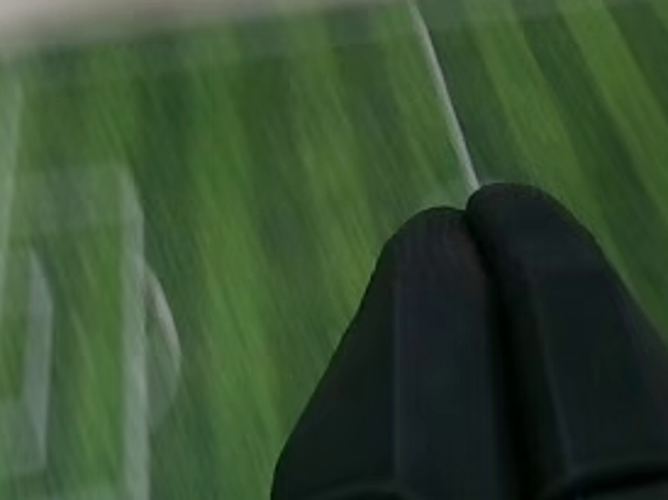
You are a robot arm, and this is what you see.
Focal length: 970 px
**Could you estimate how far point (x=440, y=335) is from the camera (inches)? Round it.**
3 in

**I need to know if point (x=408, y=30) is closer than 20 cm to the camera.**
No

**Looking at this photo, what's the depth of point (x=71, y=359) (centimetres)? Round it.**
20 cm

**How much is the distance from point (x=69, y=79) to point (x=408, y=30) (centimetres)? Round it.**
9 cm

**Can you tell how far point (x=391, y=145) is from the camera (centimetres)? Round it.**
22 cm

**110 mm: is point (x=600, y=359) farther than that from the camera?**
No

